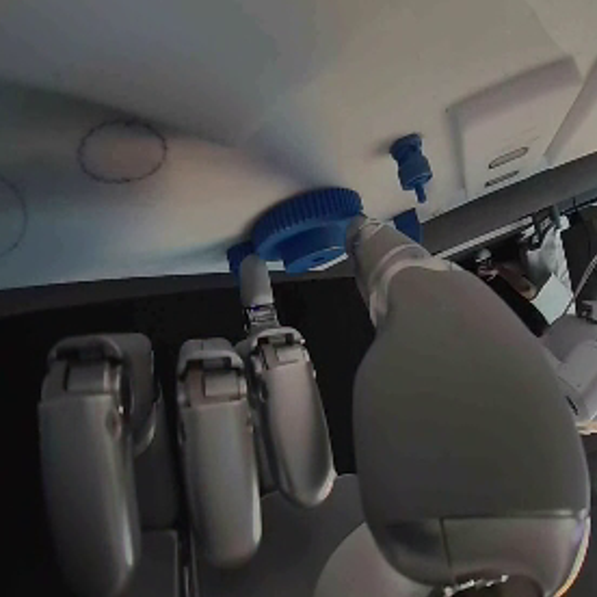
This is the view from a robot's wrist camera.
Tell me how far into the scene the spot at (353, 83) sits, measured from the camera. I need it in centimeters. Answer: 7.4 centimeters or so.
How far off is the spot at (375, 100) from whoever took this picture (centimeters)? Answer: 8.4 centimeters, roughly.
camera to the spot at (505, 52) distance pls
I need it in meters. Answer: 0.065 meters from the camera.
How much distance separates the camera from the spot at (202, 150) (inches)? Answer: I'd say 3.3 inches.
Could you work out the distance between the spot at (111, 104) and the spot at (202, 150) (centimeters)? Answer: Best guess: 3.3 centimeters.
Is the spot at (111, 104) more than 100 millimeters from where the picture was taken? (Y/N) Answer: N
